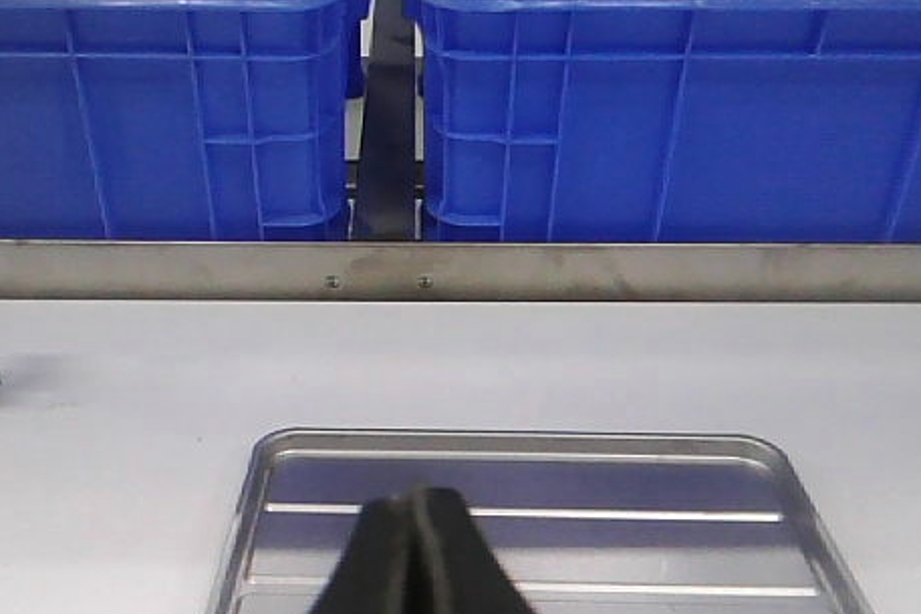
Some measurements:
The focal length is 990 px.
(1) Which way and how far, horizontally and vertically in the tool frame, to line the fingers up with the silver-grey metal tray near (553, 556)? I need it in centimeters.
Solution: 5.8 centimeters to the right; 16.2 centimeters down
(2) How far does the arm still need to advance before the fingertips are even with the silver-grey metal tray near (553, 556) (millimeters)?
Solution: 234 millimeters
